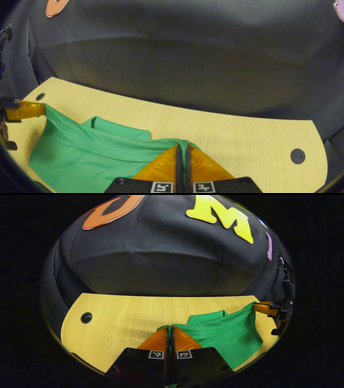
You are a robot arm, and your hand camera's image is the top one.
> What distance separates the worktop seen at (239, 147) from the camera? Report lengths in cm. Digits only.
22.6
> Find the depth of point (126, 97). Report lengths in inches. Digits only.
14.4
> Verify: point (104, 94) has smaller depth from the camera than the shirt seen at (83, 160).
No.
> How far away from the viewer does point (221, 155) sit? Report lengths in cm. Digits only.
21.6
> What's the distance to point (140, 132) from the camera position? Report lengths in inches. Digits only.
10.1
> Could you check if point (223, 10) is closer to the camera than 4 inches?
No.
